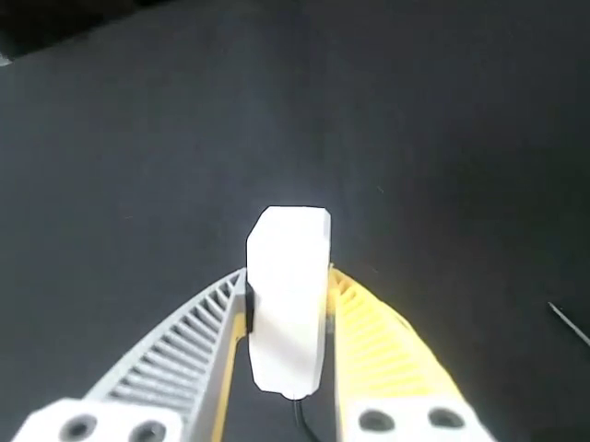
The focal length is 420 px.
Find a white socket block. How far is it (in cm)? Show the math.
Position in the image: (288, 248)
Endpoints: (255, 302), (325, 304)
Size in the image = √((325 - 255)² + (304 - 302)²) = 70 px
True size ≈ 2.1 cm
Distance from the camera = focal length × true size / size in the image = 420 × 2.1 / 70 = 12.6 cm
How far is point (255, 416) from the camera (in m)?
0.256
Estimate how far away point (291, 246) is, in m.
0.120
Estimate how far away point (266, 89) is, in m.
0.284
